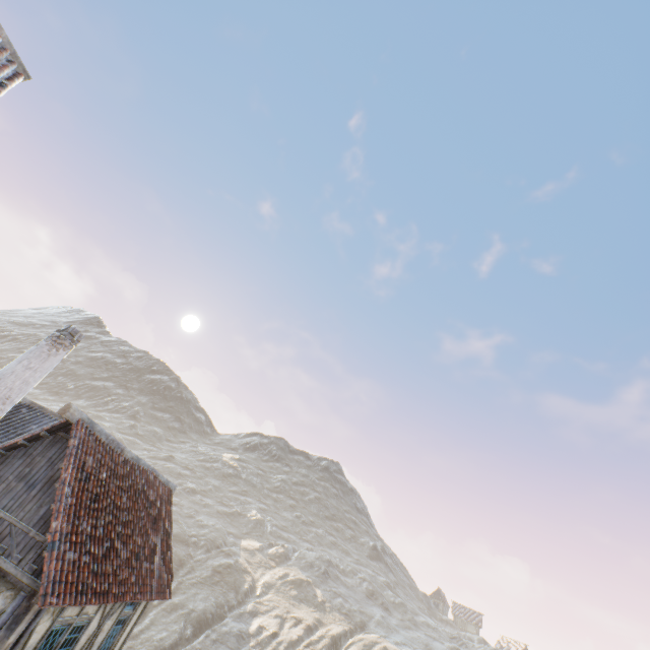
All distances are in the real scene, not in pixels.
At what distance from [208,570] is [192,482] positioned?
27.2 meters

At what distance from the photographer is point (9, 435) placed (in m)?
10.1

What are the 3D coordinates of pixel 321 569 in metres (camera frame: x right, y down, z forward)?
(-0.57, 39.46, 52.50)

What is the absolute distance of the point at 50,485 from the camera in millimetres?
7582

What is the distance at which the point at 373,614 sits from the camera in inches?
1879

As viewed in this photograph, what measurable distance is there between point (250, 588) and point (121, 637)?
3756 centimetres

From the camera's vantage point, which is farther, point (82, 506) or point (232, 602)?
point (232, 602)

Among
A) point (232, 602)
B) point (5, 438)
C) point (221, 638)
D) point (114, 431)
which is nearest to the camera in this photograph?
point (5, 438)

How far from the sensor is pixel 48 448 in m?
8.10

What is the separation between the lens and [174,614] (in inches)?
1196

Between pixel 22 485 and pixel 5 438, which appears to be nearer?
pixel 22 485

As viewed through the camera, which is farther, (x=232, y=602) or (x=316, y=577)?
(x=316, y=577)

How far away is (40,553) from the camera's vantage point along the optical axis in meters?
6.77

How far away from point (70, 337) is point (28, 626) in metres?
7.05

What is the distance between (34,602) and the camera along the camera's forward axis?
6.43 metres

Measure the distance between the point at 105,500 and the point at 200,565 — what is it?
133ft

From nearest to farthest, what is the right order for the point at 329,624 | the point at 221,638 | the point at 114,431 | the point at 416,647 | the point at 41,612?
1. the point at 41,612
2. the point at 221,638
3. the point at 329,624
4. the point at 416,647
5. the point at 114,431

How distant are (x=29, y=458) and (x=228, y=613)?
38176 millimetres

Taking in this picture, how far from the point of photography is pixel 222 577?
38.8 meters

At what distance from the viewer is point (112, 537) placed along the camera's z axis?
882 centimetres

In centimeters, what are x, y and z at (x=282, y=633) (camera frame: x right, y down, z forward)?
(-445, 3251, 3428)

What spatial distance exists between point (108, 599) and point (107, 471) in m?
3.00

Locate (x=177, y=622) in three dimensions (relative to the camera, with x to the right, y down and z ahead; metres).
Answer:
(-13.43, 26.99, 29.53)
